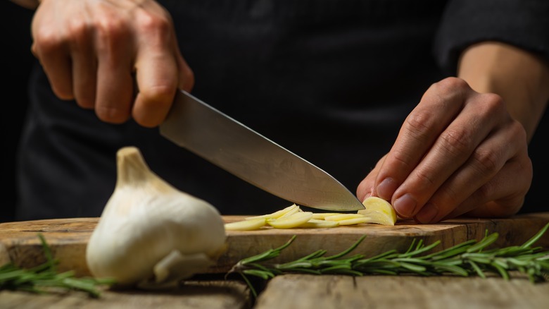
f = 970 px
Measured across, the chef's knife near (253, 156) comes to 1.4 in.
The distance from the camera to the chef's knife near (253, 156) comes out to 28.5 in.
